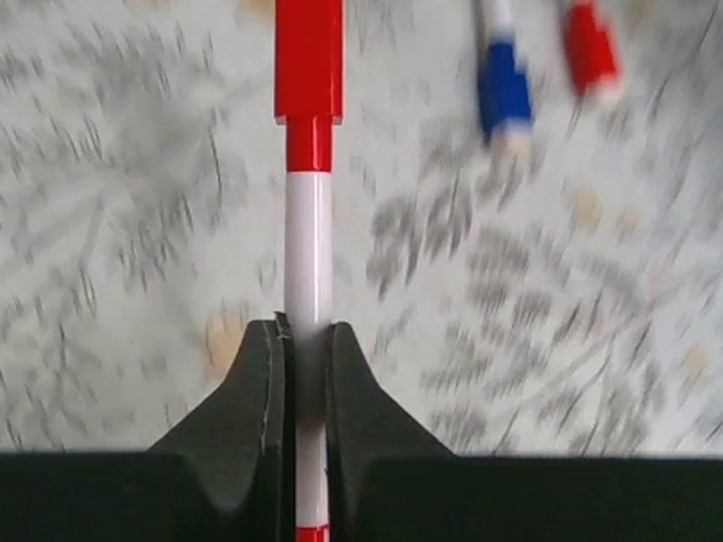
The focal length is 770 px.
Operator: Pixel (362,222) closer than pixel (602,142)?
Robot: Yes.
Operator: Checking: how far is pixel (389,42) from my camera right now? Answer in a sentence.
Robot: It's about 242 millimetres away.
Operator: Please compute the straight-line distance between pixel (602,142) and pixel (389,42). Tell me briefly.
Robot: About 88 millimetres apart.
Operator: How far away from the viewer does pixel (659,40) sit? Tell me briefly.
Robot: About 301 millimetres.
